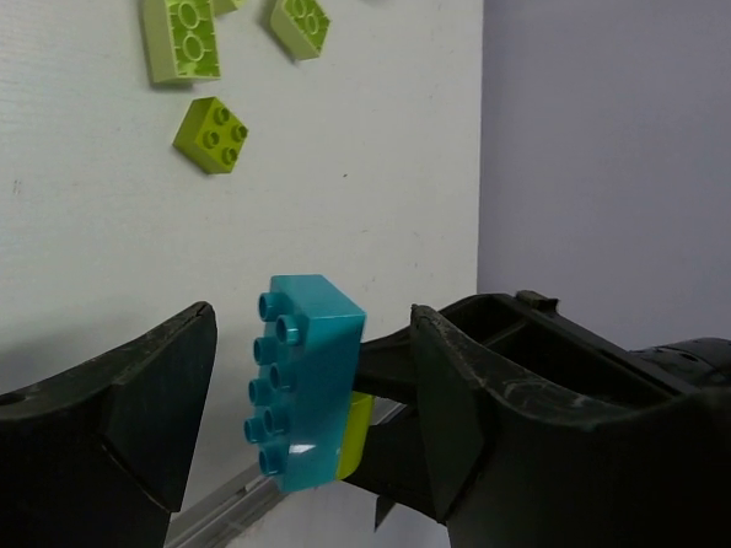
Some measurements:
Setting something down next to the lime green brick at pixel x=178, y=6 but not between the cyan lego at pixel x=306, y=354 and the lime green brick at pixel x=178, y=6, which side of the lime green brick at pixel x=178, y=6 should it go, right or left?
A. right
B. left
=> B
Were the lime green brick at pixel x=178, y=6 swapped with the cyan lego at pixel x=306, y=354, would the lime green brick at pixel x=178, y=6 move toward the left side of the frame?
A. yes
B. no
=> B
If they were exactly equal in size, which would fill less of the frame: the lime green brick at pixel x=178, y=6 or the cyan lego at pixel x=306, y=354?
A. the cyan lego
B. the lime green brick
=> B
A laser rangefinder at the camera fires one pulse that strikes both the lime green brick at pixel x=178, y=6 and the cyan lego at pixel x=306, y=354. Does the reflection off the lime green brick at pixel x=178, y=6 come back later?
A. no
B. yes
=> B
